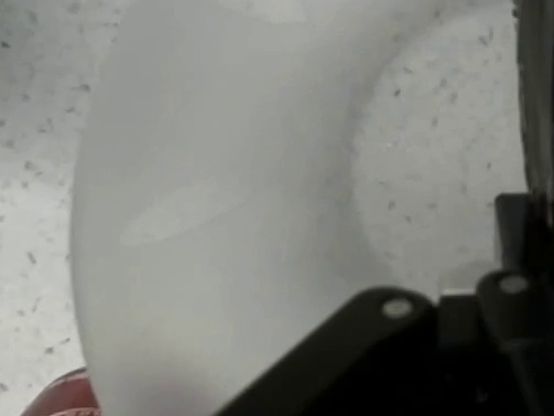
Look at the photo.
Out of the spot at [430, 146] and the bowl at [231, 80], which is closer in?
the bowl at [231, 80]

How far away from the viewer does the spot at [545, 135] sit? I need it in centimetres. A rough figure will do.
13cm

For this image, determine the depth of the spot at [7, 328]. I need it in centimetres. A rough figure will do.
28cm

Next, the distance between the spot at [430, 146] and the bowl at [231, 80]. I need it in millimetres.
78mm

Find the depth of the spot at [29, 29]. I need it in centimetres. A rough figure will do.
25cm

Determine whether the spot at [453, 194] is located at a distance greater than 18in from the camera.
no

